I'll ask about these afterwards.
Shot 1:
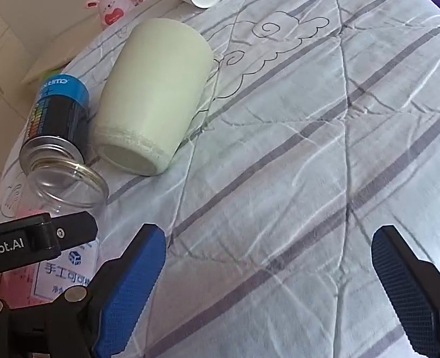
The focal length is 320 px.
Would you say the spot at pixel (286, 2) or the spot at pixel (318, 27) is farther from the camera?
The spot at pixel (286, 2)
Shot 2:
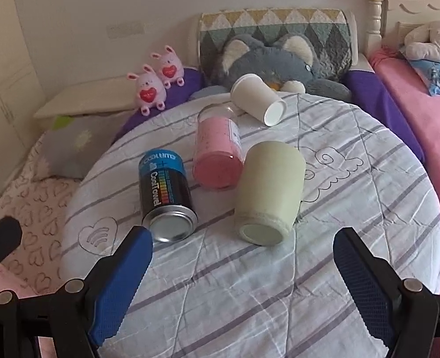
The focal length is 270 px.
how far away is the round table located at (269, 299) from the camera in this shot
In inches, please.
9.8 in
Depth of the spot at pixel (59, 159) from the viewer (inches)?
44.8 in
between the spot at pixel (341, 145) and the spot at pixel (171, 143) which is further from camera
The spot at pixel (171, 143)
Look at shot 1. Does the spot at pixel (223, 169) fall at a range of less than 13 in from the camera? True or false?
True
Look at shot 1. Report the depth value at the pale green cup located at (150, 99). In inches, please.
8.0 in
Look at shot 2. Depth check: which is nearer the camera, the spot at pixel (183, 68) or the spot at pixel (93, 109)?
The spot at pixel (183, 68)
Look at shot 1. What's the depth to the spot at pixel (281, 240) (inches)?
6.4 in
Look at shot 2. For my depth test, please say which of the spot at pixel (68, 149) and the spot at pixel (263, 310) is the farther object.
The spot at pixel (68, 149)
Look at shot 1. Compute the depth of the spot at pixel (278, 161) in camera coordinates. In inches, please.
7.4 in
